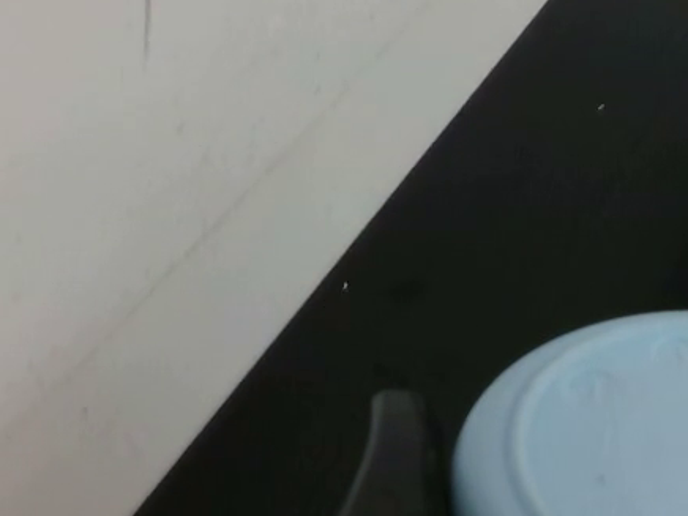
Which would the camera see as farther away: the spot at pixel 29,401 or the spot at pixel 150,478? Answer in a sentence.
In terms of distance to the camera, between the spot at pixel 29,401 and the spot at pixel 150,478 the larger belongs to the spot at pixel 150,478.

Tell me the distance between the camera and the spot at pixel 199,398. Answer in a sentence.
The spot at pixel 199,398 is at a depth of 38.6 cm.

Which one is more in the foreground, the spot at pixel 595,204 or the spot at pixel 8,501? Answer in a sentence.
Of the spot at pixel 595,204 and the spot at pixel 8,501, the one in front from the camera's view is the spot at pixel 8,501.

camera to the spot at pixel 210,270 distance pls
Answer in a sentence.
Seen from the camera, the spot at pixel 210,270 lies at a depth of 36.0 cm.

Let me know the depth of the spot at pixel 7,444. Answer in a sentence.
The photo places the spot at pixel 7,444 at a depth of 30.7 cm.

